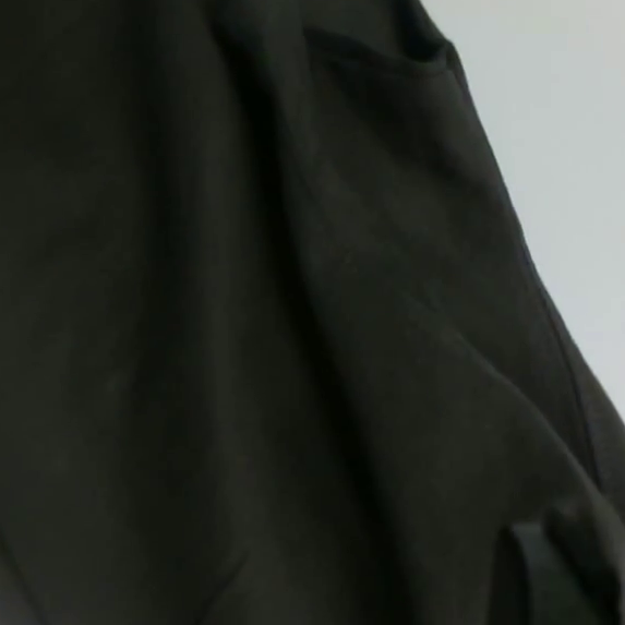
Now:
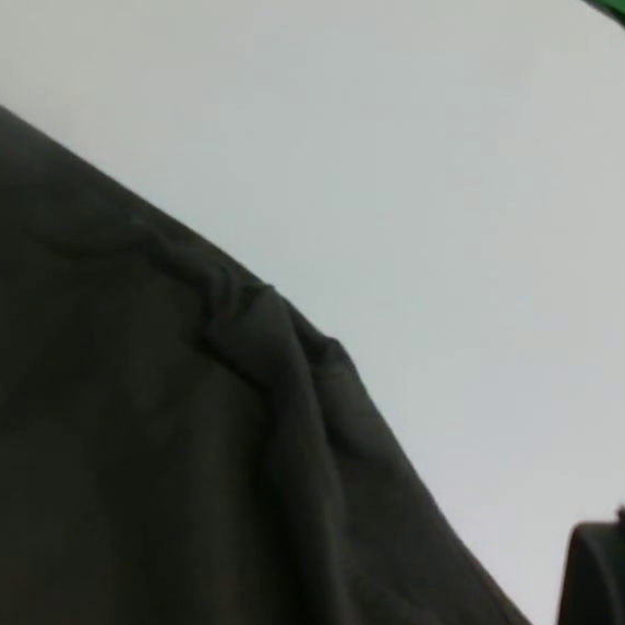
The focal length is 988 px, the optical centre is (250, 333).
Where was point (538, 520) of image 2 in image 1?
out of view
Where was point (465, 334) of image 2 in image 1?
out of view
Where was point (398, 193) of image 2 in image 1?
out of view
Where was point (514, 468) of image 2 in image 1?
out of view
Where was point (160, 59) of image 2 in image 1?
out of view
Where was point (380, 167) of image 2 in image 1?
out of view
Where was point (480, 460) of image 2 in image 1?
out of view
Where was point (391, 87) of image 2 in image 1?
out of view
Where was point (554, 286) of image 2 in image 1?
out of view
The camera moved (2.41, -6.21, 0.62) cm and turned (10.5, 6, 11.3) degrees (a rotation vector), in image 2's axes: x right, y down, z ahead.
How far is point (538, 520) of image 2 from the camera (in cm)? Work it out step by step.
In image 1: out of view, so can't triangulate
Estimated depth ≈ 34.3 cm
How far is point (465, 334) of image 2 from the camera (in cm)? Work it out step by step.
In image 1: out of view, so can't triangulate
Estimated depth ≈ 36.1 cm
